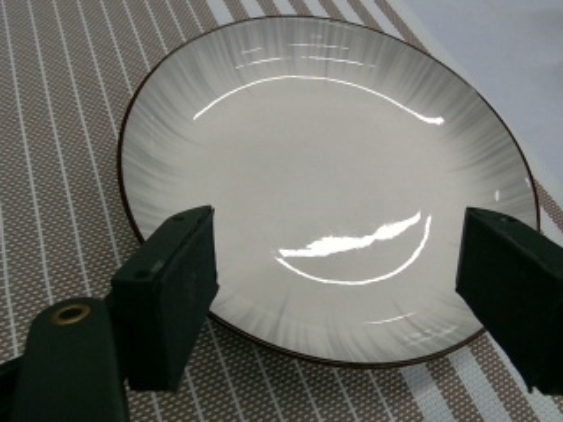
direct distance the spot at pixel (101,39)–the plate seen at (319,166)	145 mm
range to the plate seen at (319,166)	197 mm
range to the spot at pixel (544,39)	296 mm
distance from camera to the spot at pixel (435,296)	157 mm
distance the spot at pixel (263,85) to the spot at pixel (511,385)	184 mm
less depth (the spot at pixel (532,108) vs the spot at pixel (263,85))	the spot at pixel (263,85)
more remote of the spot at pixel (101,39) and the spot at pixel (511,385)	the spot at pixel (101,39)
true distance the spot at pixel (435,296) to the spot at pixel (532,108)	175 mm
